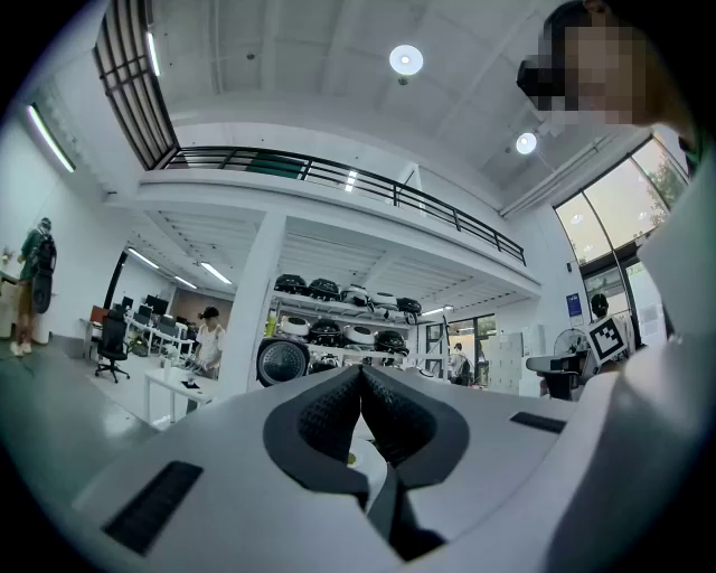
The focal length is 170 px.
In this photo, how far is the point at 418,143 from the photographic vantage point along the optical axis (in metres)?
3.01

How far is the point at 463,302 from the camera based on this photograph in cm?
472.2

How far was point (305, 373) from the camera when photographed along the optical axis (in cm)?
82.3

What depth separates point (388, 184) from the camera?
99.73 inches

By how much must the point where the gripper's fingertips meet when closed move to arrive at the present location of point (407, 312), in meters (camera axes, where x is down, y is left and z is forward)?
(0.234, -0.542, 1.692)

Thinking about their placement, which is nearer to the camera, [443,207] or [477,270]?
[477,270]

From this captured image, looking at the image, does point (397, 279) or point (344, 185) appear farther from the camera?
point (397, 279)

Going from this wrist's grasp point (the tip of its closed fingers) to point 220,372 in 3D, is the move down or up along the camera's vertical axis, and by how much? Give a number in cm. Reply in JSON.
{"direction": "down", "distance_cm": 64.0}

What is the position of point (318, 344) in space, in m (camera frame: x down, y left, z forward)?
(0.525, 0.358, 1.478)

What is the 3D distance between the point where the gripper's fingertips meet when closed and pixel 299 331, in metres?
1.52

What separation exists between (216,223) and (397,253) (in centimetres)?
282.9

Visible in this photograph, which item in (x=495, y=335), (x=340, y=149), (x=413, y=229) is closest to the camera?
(x=413, y=229)

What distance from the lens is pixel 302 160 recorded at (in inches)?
87.04

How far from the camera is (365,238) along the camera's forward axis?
194.8 centimetres

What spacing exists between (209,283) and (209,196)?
5819 millimetres

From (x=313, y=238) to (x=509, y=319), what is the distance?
516.5 centimetres

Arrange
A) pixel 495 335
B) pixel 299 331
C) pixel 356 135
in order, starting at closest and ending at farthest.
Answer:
pixel 299 331 → pixel 356 135 → pixel 495 335

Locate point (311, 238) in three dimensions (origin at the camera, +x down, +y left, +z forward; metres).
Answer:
(-0.725, 0.698, 2.469)

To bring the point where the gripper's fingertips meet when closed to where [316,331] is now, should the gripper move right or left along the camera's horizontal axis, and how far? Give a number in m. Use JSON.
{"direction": "left", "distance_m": 0.398}

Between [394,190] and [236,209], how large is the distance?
7.340 feet

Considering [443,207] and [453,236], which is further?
[443,207]

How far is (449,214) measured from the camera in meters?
2.71

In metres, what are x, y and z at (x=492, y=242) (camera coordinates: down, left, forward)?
(-0.939, -2.856, 2.968)

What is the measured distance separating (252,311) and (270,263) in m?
0.46

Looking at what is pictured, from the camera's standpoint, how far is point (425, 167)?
319.3cm

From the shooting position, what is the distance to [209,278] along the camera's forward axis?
4.75 metres

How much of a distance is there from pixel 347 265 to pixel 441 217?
6.195 ft
